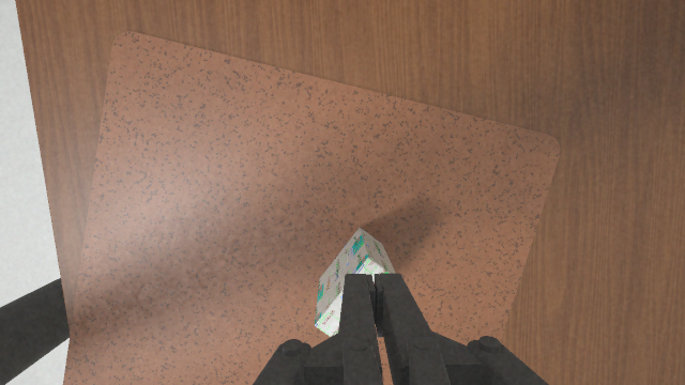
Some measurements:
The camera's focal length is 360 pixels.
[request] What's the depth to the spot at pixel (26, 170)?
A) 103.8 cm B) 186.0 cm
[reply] A
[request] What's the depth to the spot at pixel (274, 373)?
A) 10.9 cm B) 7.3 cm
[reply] B
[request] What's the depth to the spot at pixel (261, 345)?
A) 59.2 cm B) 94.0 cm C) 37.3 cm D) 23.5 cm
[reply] C
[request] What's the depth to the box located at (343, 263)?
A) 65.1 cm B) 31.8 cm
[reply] B
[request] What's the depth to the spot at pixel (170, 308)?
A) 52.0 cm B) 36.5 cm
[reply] B
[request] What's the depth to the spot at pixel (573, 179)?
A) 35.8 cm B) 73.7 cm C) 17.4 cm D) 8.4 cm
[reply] A
